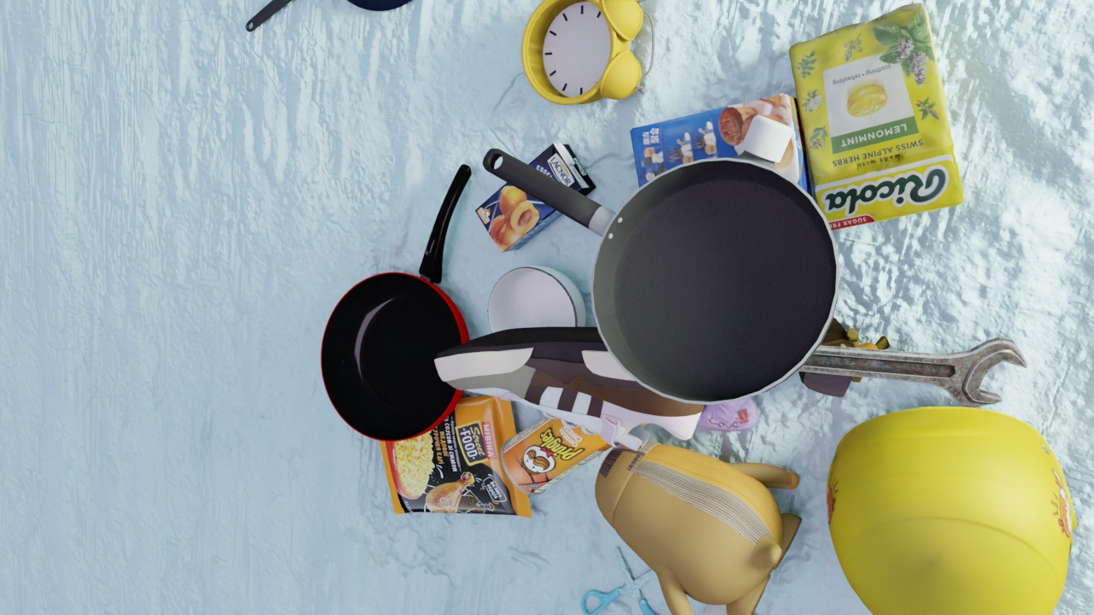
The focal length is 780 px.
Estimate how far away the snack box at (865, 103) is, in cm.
70.5
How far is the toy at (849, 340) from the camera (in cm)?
74.8
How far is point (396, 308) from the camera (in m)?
0.938
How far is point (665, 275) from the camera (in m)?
0.665
